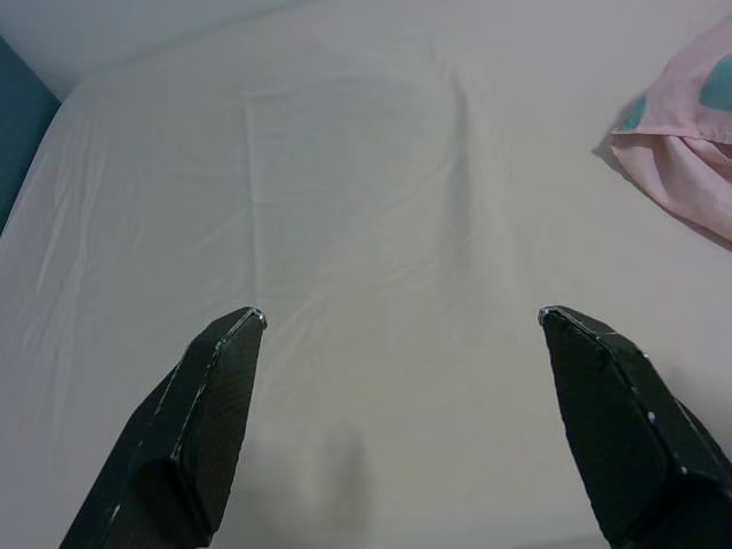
1. Estimate the distance between the camera and the surface at (661, 216).
Roughly 14.7 in.
2. Estimate the distance between the camera and the surface at (207, 442).
Roughly 3.0 in.
3. Estimate the distance between the camera and the surface at (311, 281).
Roughly 16.5 in.
4. Estimate the distance between the camera and the surface at (93, 291).
Roughly 21.0 in.
